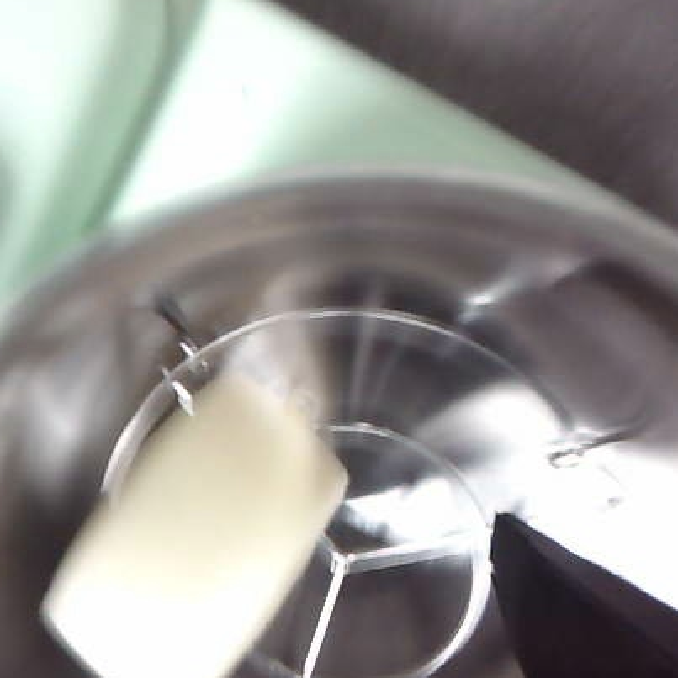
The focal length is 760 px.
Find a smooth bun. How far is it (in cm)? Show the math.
Pixel: (201, 549)
Opposite edges: (121, 486), (279, 606)
Size in pixels = √((279 − 121)² + (606 − 486)²) = 198 px
Real size ≈ 3.6 cm
Distance = focal length × real size / size in pixels = 760 × 3.6 / 198 = 13.8 cm
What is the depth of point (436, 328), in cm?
18.2
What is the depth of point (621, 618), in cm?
8.7
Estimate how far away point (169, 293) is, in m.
0.155
